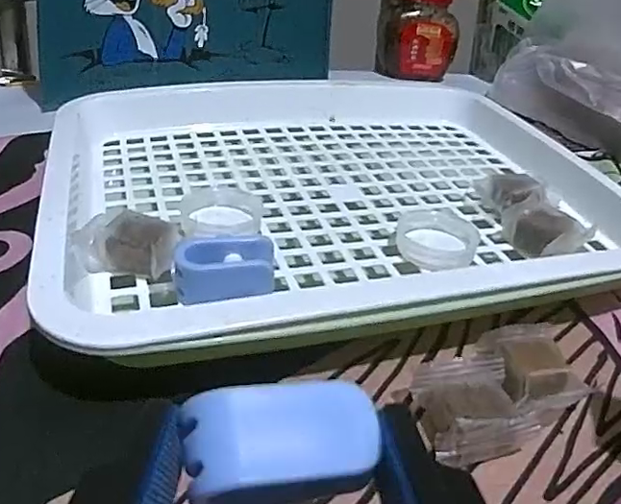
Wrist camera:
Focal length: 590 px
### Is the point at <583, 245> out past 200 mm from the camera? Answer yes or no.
Yes.

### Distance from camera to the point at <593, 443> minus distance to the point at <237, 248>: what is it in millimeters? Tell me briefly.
Close to -41 mm.

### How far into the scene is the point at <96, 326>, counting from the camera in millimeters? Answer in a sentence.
It's about 183 mm away.

